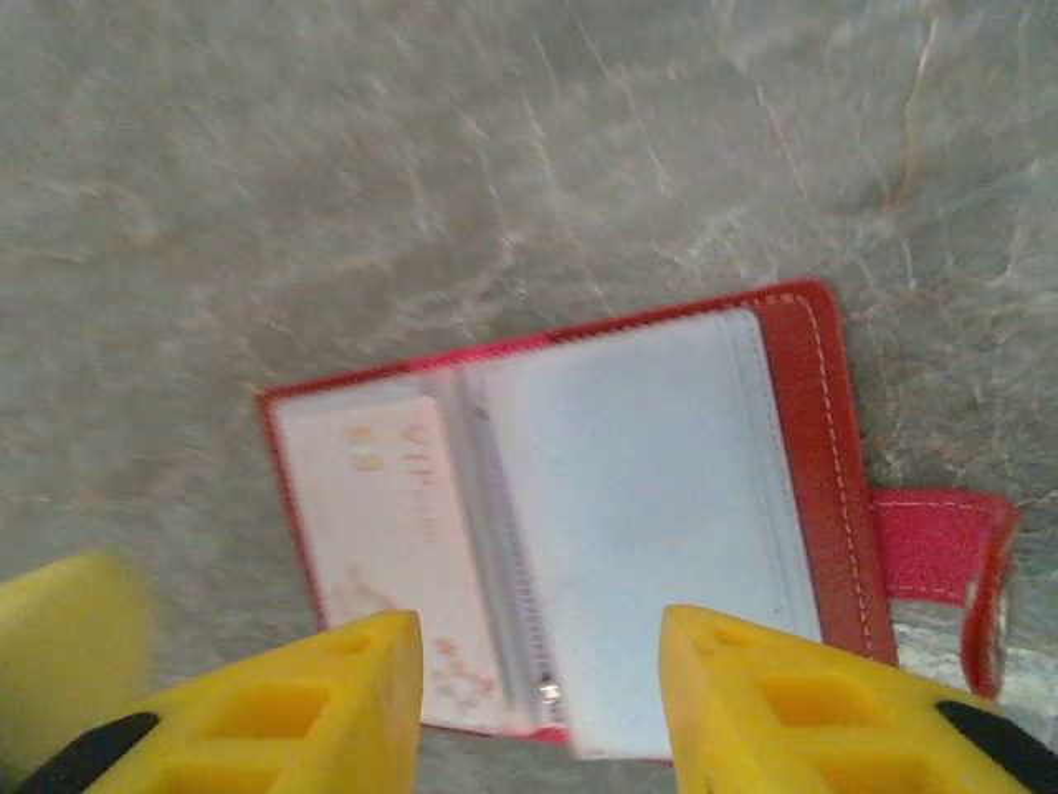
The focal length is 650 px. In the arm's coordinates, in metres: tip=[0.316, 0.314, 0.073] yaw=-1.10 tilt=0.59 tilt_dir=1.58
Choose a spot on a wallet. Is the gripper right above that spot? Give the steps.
Wallet: pixel (534, 492)
Going straight down, the gripper lands at: (664, 516)
Error right in the picture ≈ -0.031 m
Error up in the picture ≈ 0.000 m
Picture right, in the arm's axes = (cos(yaw), sin(yaw)) = (cos(-1.10), sin(-1.10)) = (0.454, -0.891)
Picture up, in the arm's axes = (-sin(yaw), cos(yaw)) = (0.891, 0.454)
Move = error right × picture right + error up × picture up = -0.031 × (0.454, -0.891) + 0.000 × (0.891, 0.454) = (-0.014, 0.028) m
New position = tip + move = (0.316, 0.314) + (-0.014, 0.028) = (0.302, 0.342) m
Length of the move = √((-0.014)² + 0.028²) = 0.031 m
Lined up (within 0.02 m)? 0.031 ≥ 0.02, so no
